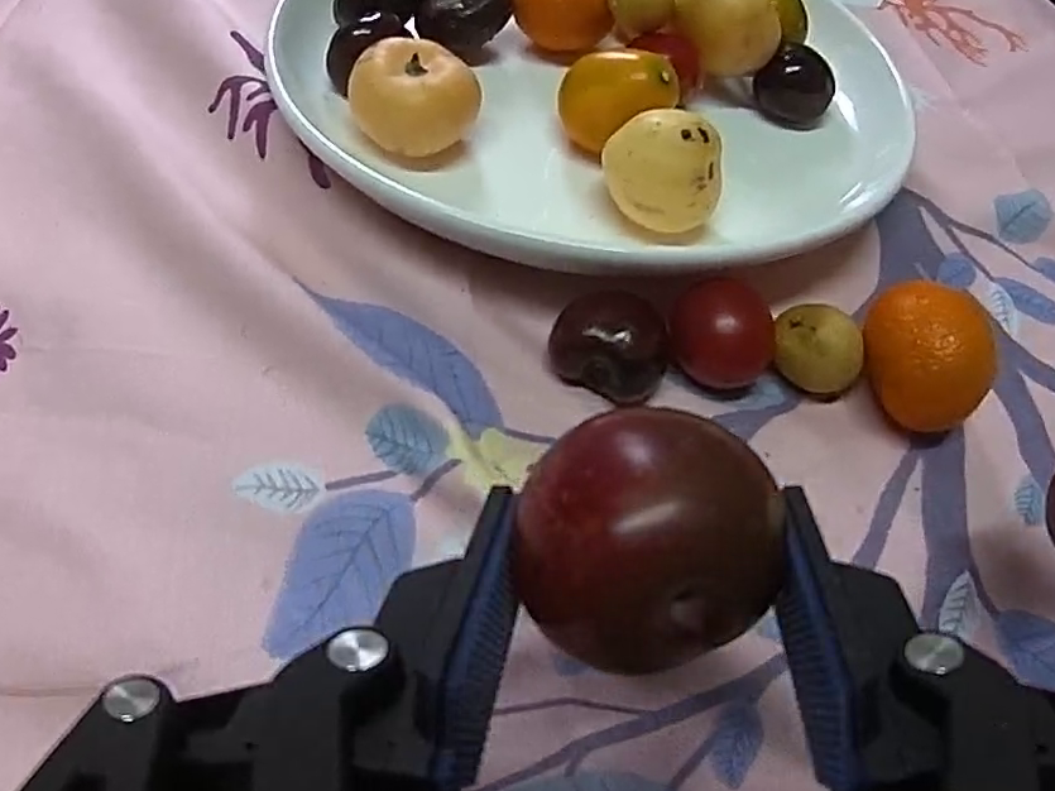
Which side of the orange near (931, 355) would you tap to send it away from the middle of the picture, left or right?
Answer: Left.
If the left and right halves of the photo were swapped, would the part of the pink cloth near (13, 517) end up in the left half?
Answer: No.
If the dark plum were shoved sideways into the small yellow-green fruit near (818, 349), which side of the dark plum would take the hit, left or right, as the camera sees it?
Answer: Right.
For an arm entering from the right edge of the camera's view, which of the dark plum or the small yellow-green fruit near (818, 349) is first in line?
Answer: The small yellow-green fruit.
